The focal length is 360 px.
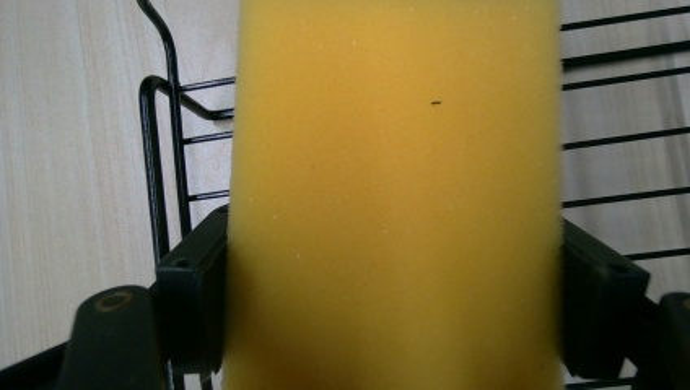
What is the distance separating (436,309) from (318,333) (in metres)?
0.021

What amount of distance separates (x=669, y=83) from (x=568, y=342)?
0.127 m

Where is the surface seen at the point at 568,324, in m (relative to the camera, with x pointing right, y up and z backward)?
(0.044, -0.025, -0.069)

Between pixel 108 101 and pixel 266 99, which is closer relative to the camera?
pixel 266 99

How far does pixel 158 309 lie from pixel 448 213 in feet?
0.173

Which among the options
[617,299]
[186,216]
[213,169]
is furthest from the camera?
[213,169]

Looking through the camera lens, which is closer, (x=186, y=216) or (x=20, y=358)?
(x=186, y=216)

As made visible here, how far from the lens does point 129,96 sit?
0.487 feet

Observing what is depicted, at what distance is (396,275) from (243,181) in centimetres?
3.3

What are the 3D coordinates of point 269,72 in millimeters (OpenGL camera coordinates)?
(-14, 23, -65)

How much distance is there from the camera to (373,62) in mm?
63

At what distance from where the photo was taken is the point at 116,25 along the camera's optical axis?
5.91 inches

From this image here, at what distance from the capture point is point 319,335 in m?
0.063

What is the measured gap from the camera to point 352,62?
0.063 metres

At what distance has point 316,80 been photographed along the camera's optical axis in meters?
0.063

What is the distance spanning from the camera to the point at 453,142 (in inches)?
2.42

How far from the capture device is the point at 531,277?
6.5 centimetres

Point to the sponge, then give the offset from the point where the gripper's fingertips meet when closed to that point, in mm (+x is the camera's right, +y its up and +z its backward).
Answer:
[394,163], offset (0, 12, 51)
